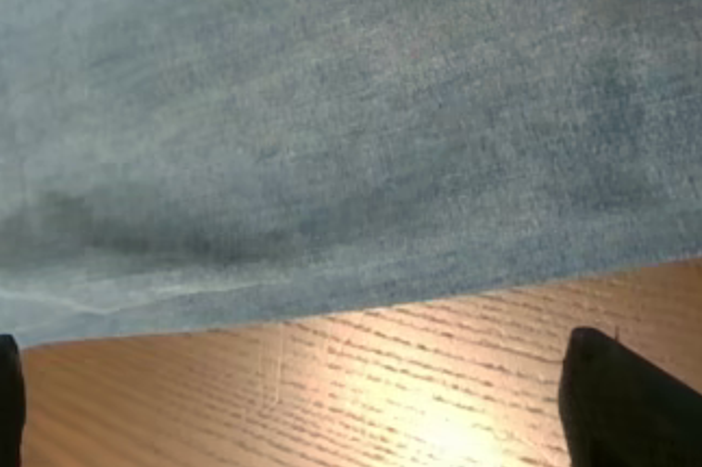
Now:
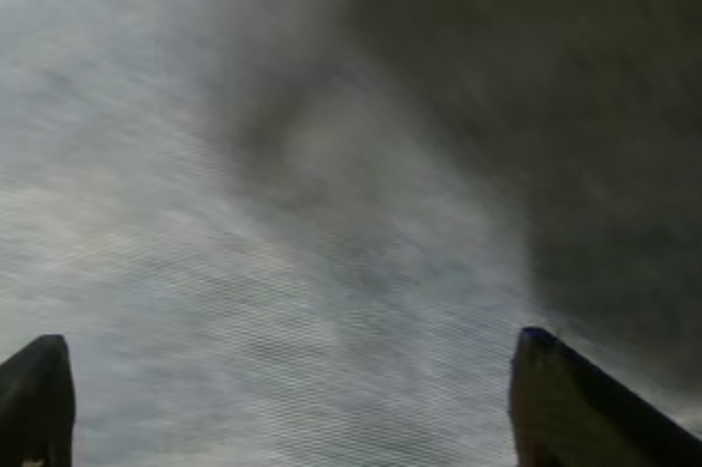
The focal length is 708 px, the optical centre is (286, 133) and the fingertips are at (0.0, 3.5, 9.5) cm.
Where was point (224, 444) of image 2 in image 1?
[503, 187]
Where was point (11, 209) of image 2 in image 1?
[363, 39]
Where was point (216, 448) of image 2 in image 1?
[496, 190]
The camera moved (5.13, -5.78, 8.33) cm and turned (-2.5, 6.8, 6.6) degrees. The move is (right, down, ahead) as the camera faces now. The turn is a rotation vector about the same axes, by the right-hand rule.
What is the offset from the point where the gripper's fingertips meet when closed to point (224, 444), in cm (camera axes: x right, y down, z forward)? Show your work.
Same point in image 1: (503, 187)
Lens distortion: small
With the camera's turn undone = (503, 187) rotated by (2.5, -6.8, -6.6) degrees = (417, 135)
Disparity in y = 135 - 444 = -309 px
Pixels from centre = 135 - 133 = 2 px
Depth = (focal length * move down - pixels from centre * move ahead) / disparity = (708 * (-5.78) - 2 * 8.33) / (-309) = (-4092.24 - 16.66) / (-309) = -4108.9 / (-309) = 13.3 cm
Right of the camera = (x - centre x) * depth / focal length = (224 - 286) * 13.3 / 708 = -1.2 cm
Down from the camera = (y - centre y) * depth / focal length = (444 - 133) * 13.3 / 708 = 5.8 cm
Offset = (right, down, depth) - fingertips = (-1.2, 5.8, 13.3) - (0.0, 3.5, 9.5) = (-1.2, 2.3, 3.8) cm
Between the fingers? no
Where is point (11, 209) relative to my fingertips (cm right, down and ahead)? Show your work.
Same point in image 1: (363, 39)
Lens distortion: small
With the camera's turn undone = (363, 39) rotated by (2.5, -6.8, -6.6) degrees = (266, 5)
Disparity in x = 266 - 11 = 255 px
Pixels from centre = 266 - 286 = -20 px
Depth = (focal length * move right - pixels from centre * move ahead) / disparity = (708 * 5.13 - (-20) * 8.33) / 255 = (3632.04 - (-166.6)) / 255 = 3798.64 / 255 = 14.9 cm
Right of the camera = (x - centre x) * depth / focal length = (11 - 286) * 14.9 / 708 = -5.8 cm
Down from the camera = (y - centre y) * depth / focal length = (209 - 133) * 14.9 / 708 = 1.6 cm
Offset = (right, down, depth) - fingertips = (-5.8, 1.6, 14.9) - (0.0, 3.5, 9.5) = (-5.8, -1.9, 5.4) cm
Between the fingers? no
